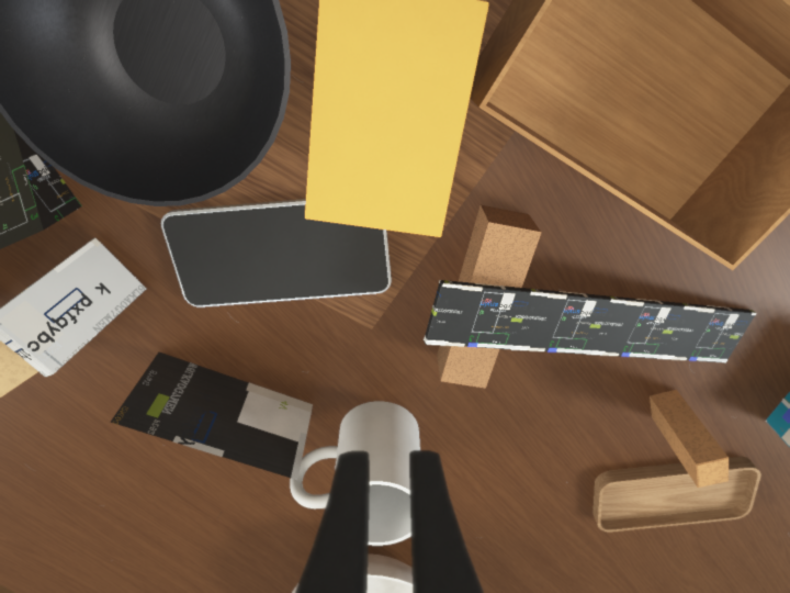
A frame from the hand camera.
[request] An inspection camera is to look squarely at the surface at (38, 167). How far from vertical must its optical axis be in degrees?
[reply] 90
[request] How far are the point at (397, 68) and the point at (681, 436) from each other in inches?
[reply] 13.8
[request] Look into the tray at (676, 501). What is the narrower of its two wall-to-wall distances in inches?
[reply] 2.6
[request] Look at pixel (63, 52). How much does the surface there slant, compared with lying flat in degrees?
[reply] 47
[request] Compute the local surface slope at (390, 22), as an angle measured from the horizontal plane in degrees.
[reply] 0
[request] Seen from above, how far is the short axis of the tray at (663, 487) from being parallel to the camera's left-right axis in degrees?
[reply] 82
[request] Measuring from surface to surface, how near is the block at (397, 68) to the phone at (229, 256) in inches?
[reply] 0.5
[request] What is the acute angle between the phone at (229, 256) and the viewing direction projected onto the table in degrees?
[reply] 86
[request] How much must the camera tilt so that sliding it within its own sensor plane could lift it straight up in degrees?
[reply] 61
